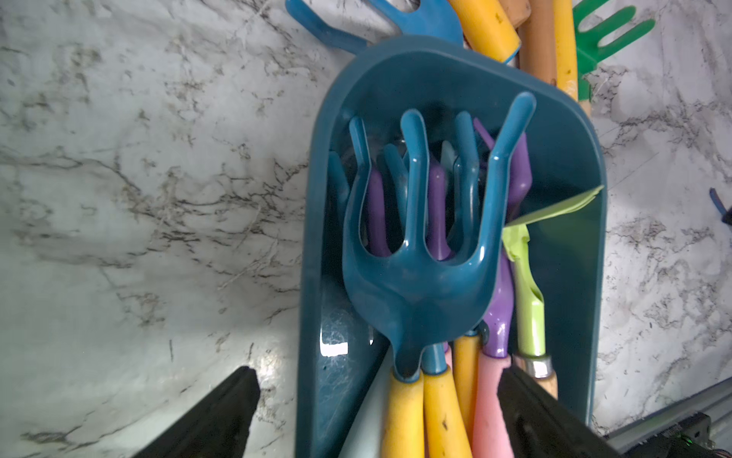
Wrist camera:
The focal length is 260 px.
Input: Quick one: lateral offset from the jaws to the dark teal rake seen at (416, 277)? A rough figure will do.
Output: The off-center distance of the dark teal rake seen at (416, 277) from the gripper centerline is 0.02 metres to the right.
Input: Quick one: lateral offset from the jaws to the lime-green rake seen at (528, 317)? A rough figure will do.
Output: The off-center distance of the lime-green rake seen at (528, 317) from the gripper centerline is 0.08 metres to the right.
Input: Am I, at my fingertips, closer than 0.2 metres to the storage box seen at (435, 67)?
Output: Yes.
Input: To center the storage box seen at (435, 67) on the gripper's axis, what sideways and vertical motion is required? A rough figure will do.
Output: To center the storage box seen at (435, 67) on the tool axis, the gripper moves 0.02 metres to the right and 0.10 metres up.
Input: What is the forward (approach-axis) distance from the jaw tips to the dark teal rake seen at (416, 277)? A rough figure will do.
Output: Depth-wise, along the approach, the dark teal rake seen at (416, 277) lies in front of the fingers by 0.03 metres.
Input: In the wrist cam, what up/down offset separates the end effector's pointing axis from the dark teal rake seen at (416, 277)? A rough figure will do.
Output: For the arm to point straight at the dark teal rake seen at (416, 277), its up/down shift in the gripper's own frame is 0.02 metres up.
